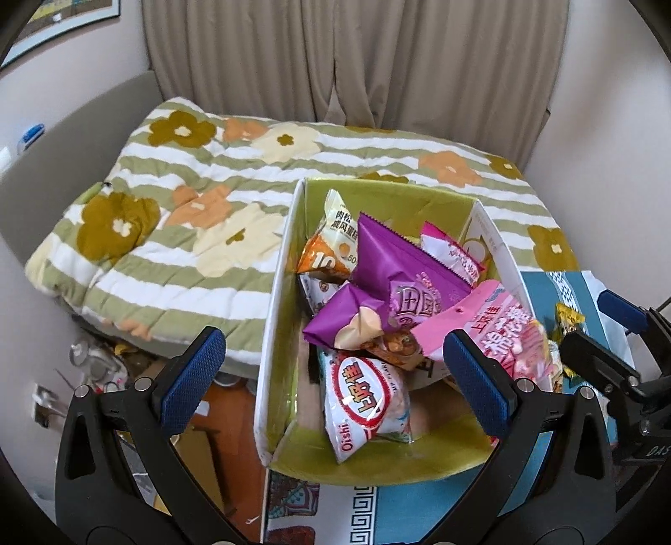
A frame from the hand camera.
distance from camera to the point at (394, 109) in cm? Tell me briefly. 111.8 cm.
Of the point at (210, 227) and the point at (329, 366), which has the smaller depth? Tell me briefly. The point at (329, 366) is closer to the camera.
From the camera, how far is the point at (535, 198) in cm? Tell me briefly. It's roughly 89.5 cm from the lens.
Which one is closer to the lens, the point at (521, 219) or the point at (294, 311), in this image? Tell me briefly. The point at (294, 311) is nearer.
Tell me if the point at (311, 333) is beyond 10 cm from the camera. yes
